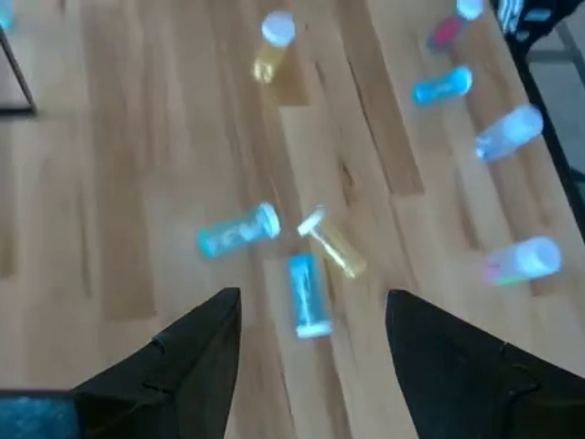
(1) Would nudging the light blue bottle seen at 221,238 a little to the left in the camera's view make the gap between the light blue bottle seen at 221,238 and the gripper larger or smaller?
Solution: larger
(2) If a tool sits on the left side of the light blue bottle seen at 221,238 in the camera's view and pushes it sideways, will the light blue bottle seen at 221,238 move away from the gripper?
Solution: no
